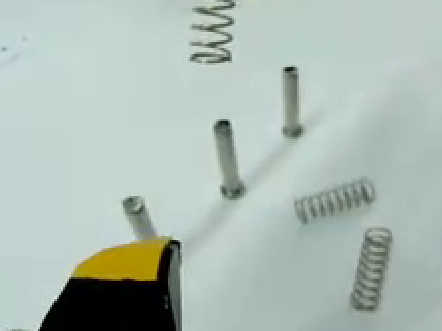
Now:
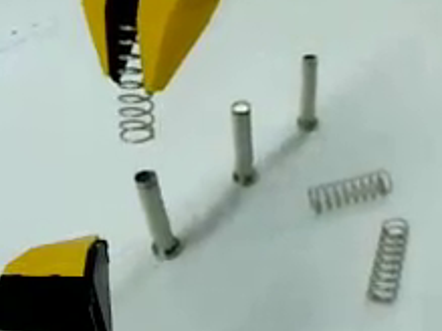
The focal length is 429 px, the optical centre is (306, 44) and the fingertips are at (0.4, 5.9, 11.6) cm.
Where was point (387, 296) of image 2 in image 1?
[370, 304]
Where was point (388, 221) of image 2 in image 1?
[371, 229]
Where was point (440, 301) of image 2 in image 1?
[422, 310]
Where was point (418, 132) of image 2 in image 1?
[403, 136]
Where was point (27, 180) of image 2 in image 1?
[27, 202]
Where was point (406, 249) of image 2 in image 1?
[388, 257]
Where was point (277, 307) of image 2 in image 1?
[265, 318]
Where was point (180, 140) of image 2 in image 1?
[168, 159]
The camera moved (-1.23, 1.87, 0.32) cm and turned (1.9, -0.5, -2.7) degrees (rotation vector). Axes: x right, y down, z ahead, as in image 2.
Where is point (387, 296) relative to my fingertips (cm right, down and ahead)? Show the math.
Match in image 1: (370, 304)
Lens distortion: too large to triangulate
Depth by eye ≈ 19.2 cm
Right of the camera ≈ 4.2 cm
Down from the camera ≈ 13.0 cm
From the fingertips = (right, down, depth) − fingertips = (4.2, 13.0, 19.2) − (0.4, 5.9, 11.6) = (3.8, 7.1, 7.6) cm
Would the fingertips close on that exact spot? no
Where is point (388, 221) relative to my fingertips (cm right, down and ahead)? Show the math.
Match in image 1: (371, 229)
Lens distortion: too large to triangulate
Depth by eye ≈ 23.8 cm
Right of the camera ≈ 4.9 cm
Down from the camera ≈ 10.6 cm
From the fingertips = (right, down, depth) − fingertips = (4.9, 10.6, 23.8) − (0.4, 5.9, 11.6) = (4.5, 4.7, 12.2) cm
Would the fingertips close on that exact spot? no
